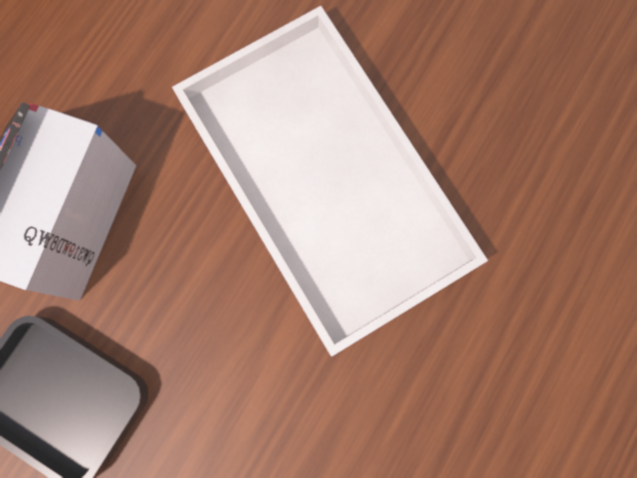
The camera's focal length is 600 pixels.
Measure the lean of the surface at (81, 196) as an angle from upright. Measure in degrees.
0

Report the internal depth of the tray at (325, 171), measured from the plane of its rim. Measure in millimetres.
15

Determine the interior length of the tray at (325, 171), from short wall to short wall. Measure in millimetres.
181

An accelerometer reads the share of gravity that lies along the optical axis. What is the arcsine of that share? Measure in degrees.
80

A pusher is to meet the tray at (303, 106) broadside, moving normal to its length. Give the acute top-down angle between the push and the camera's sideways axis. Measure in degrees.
33

